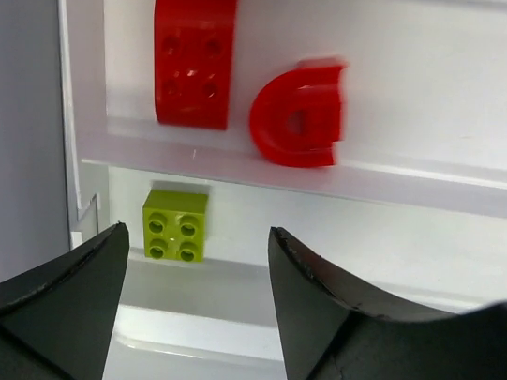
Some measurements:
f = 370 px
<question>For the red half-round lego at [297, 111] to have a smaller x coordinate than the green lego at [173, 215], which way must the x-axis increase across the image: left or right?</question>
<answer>left</answer>
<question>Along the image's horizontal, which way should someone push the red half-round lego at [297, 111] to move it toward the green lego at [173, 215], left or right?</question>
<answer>left</answer>
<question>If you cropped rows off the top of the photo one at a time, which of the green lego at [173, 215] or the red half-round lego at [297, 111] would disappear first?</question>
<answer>the red half-round lego</answer>
